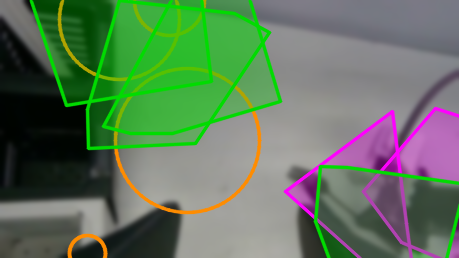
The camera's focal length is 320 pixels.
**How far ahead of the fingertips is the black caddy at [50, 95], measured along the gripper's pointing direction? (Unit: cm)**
Around 12.5cm

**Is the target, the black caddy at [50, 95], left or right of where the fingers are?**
Left

